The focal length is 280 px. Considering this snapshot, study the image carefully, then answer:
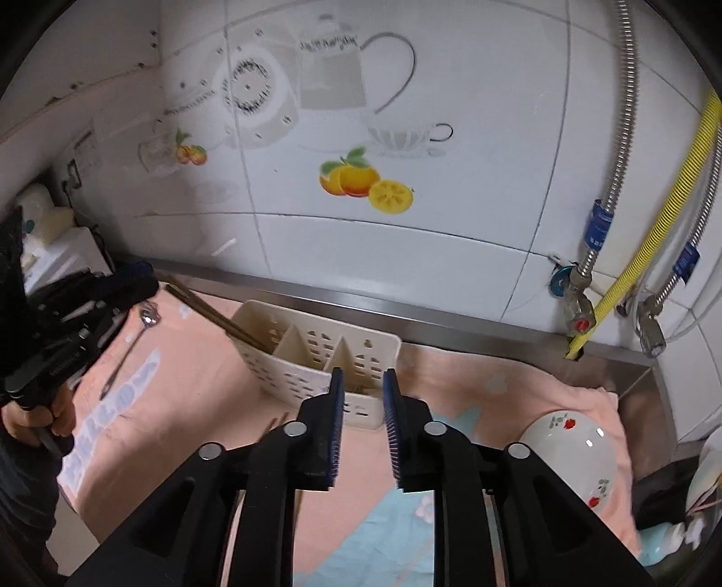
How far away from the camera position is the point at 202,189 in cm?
32.0

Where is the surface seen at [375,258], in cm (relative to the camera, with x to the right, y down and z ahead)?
(1.8, -5.7, 32.6)

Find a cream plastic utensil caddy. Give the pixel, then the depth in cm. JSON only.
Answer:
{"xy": [315, 361], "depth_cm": 36.6}

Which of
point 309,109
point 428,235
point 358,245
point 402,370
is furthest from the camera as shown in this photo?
point 402,370

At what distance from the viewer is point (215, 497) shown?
5.0 centimetres

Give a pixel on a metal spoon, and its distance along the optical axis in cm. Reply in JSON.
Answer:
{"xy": [150, 318], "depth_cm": 48.4}

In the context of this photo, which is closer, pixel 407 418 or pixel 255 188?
pixel 407 418

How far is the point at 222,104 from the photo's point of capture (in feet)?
0.739

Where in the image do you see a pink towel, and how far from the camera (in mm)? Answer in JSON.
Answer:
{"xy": [189, 398], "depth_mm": 378}

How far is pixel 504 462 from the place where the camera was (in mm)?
62

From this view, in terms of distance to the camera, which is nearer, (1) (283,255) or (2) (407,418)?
(2) (407,418)

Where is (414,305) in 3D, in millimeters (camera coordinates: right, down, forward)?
(70, -3, 356)

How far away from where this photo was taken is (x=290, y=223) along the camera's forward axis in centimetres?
32.4

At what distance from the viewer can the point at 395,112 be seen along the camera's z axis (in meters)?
0.202

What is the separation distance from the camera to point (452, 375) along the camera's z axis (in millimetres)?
370

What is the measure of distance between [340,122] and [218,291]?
33.0 cm

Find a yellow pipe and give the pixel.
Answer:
(650, 244)

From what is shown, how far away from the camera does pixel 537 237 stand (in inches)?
9.39

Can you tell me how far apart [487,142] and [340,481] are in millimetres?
403

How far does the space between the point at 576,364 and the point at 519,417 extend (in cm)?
11.4

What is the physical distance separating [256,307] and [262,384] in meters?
0.117
